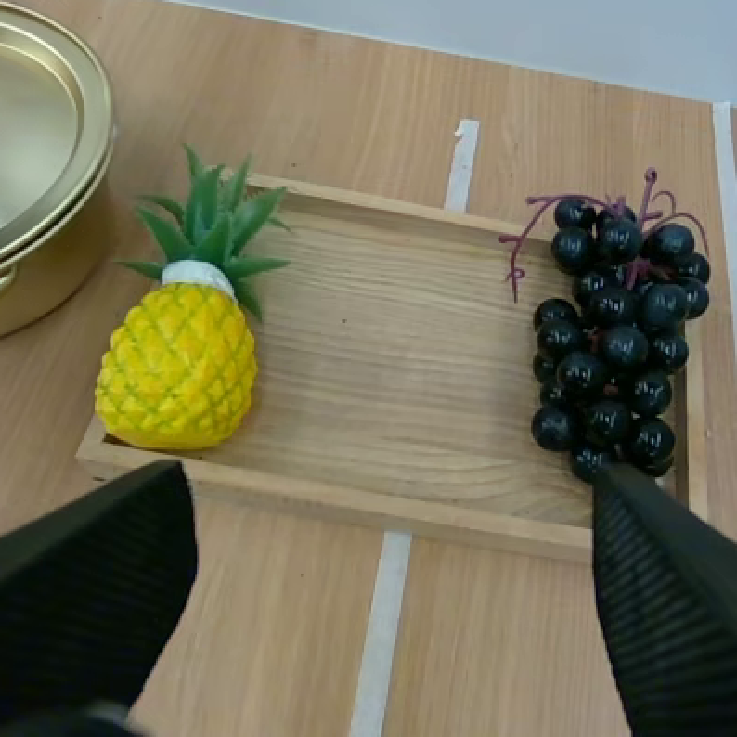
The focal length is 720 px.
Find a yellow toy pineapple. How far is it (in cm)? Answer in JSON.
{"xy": [179, 364], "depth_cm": 26.7}
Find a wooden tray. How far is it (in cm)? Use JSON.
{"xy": [388, 420], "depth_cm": 32.7}
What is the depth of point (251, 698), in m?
0.271
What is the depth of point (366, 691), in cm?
27.7
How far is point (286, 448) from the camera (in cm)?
31.5
